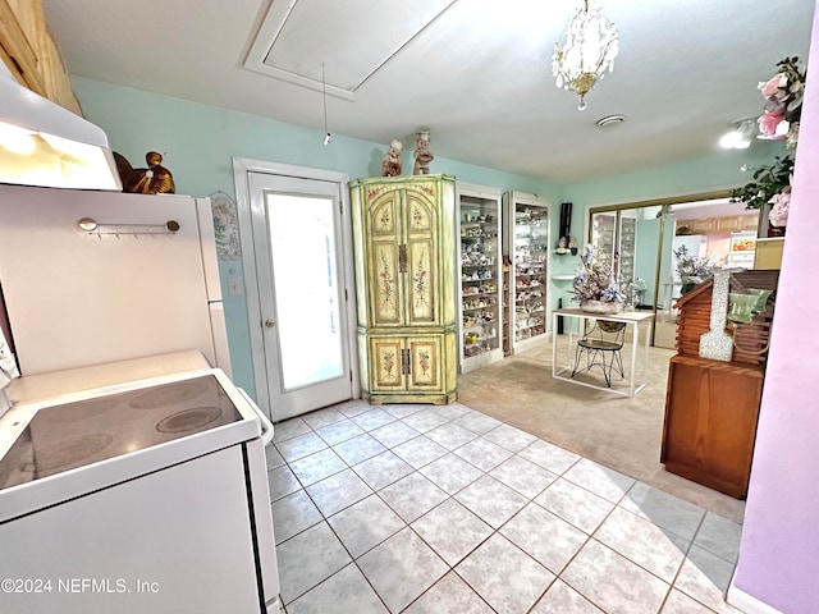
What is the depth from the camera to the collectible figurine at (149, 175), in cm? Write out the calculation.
Opposite edges: (118, 173), (171, 173)
True span across the view ≈ 26.6 cm
Span in the image = 171 - 118 = 53 px
Focal length ≈ 330 px
Distance = focal length · true span / span in the image = 330 · 26.6 / 53 = 165.6 cm
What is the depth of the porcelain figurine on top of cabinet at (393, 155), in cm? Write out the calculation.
Opposite edges: (393, 140), (392, 176)
True span across the view ≈ 31.7 cm
Span in the image = √((393 - 392)² + (176 - 140)²) = 36 px
Distance = focal length · true span / span in the image = 330 · 31.7 / 36 = 290.6 cm
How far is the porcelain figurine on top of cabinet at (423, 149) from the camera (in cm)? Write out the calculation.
Opposite edges: (423, 129), (423, 174)
True span across the view ≈ 39.5 cm
Span in the image = 174 - 129 = 45 px
Distance = focal length · true span / span in the image = 330 · 39.5 / 45 = 289.7 cm
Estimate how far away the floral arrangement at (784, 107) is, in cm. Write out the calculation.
Opposite edges: (786, 57), (774, 140)
True span across the view ≈ 31.5 cm
Span in the image = √((786 - 774)² + (140 - 57)²) = 84 px
Distance = focal length · true span / span in the image = 330 · 31.5 / 84 = 123.8 cm
